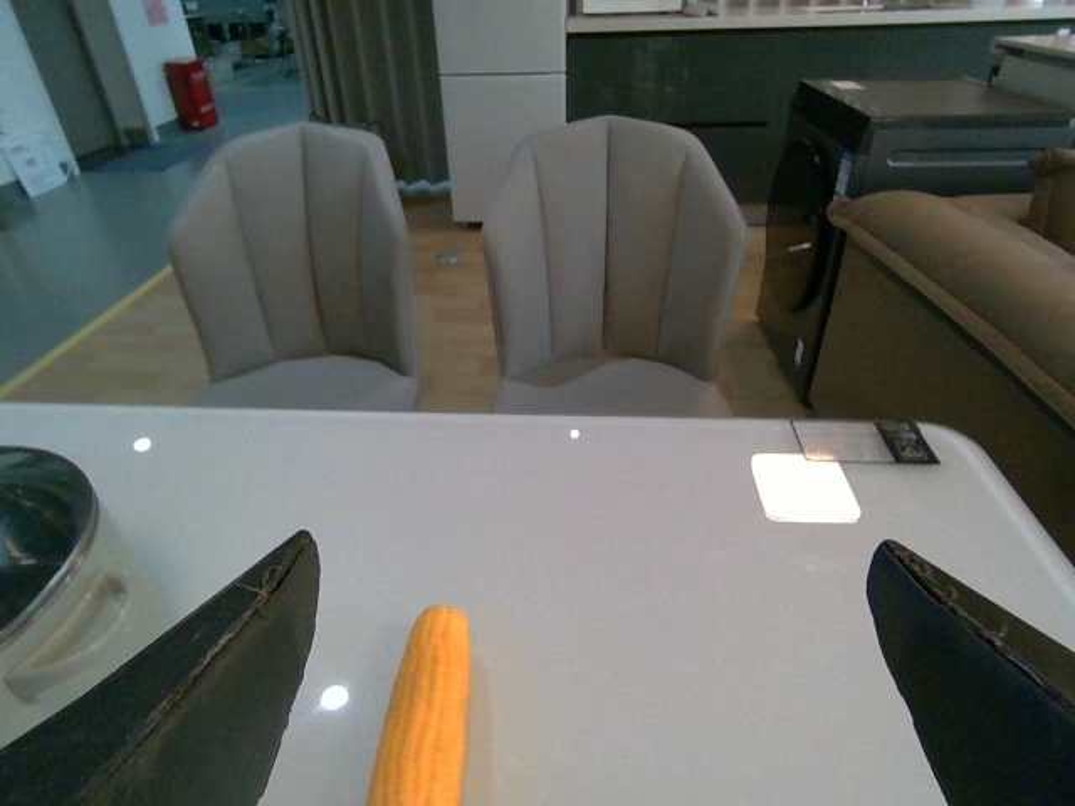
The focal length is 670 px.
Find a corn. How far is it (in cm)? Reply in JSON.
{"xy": [424, 734], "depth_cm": 37.2}
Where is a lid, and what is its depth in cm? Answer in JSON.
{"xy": [46, 496], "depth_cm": 45.6}
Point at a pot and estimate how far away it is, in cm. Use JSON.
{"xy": [79, 613], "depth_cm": 37.4}
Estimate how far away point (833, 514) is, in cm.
61.3
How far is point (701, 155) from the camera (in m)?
1.11
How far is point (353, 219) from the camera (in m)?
1.20
